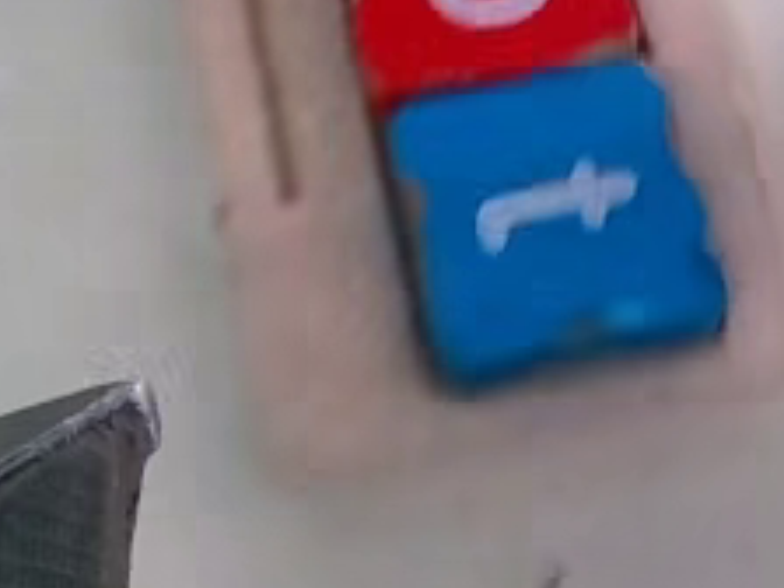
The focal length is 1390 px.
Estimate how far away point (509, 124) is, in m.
0.154
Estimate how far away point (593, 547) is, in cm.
14.4
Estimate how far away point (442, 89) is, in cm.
15.5
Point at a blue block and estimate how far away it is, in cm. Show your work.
Location: (551, 208)
Endpoints: (414, 251), (695, 189)
Apparent span = sqrt((695 - 414)**2 + (251 - 189)**2) = 288 px
Physical span ~ 3.1 cm
Distance from the camera = focal length * physical span / apparent span = 1390 * 3.1 / 288 = 15.0 cm
